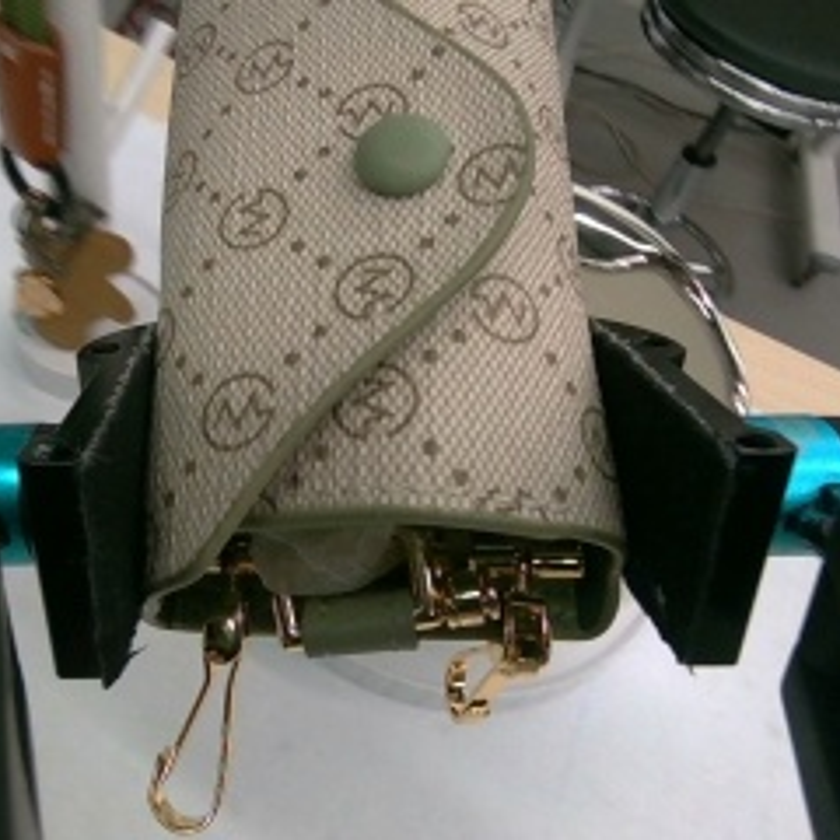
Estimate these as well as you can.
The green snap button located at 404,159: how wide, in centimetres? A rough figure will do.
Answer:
~1 cm
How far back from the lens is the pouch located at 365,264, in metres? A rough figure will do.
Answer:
~0.09 m
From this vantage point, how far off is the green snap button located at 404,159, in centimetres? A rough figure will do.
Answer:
~9 cm
